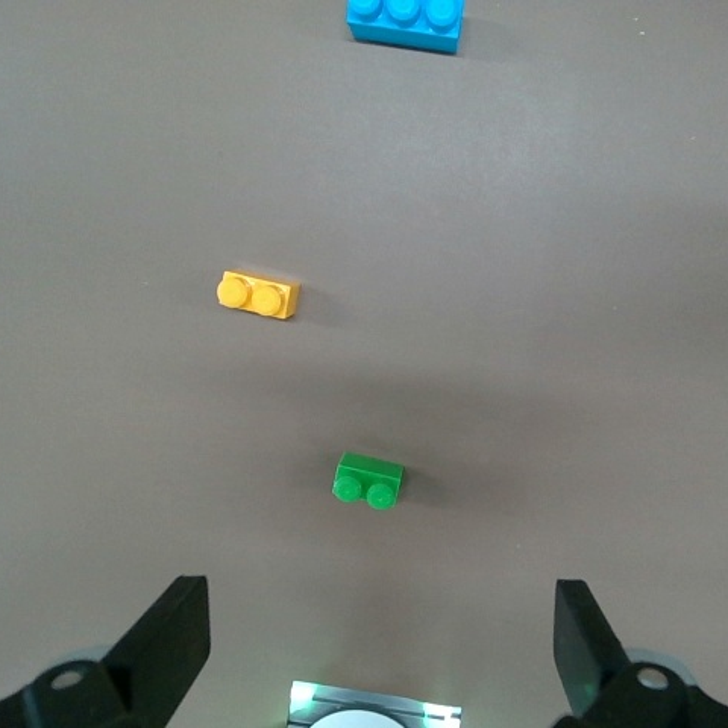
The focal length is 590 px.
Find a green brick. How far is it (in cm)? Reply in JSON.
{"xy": [369, 480], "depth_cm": 56.5}
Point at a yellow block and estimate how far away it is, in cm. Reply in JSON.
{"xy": [260, 293], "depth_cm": 52.6}
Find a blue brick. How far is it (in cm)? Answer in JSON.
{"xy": [405, 23], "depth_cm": 47.8}
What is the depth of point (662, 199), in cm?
54.2
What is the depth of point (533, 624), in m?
0.640
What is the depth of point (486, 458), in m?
0.600
